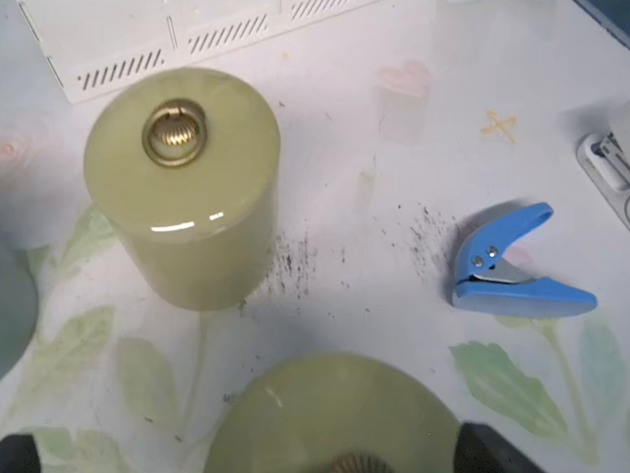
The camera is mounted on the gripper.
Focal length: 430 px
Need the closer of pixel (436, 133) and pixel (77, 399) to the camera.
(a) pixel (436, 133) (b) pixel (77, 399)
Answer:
b
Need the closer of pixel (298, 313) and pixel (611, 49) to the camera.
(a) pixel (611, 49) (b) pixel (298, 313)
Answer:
b
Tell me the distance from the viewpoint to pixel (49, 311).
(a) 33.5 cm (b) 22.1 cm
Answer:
b
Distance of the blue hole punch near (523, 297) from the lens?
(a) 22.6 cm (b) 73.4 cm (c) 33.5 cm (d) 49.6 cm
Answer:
a
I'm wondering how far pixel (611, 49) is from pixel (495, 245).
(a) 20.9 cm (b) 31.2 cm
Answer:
a
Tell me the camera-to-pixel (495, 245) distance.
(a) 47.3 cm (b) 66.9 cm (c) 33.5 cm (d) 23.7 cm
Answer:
d
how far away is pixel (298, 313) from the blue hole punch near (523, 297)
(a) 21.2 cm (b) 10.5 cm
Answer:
b
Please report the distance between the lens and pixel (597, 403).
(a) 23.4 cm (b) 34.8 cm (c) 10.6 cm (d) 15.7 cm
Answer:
a
